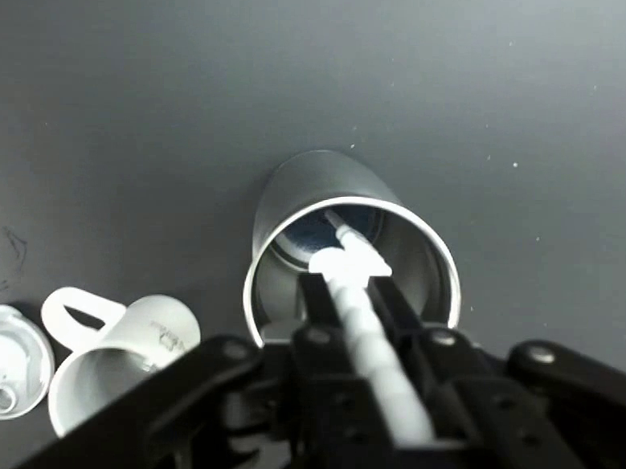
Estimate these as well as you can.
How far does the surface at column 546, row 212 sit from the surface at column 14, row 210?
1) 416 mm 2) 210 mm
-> 1)
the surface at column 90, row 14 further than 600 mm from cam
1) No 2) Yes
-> 1)
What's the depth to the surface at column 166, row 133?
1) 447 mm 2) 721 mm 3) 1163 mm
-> 1)
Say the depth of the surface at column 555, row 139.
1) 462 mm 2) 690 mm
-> 1)
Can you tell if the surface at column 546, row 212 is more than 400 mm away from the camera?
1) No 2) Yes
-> 2)
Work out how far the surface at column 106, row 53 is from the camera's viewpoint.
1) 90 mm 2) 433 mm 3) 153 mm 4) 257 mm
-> 2)
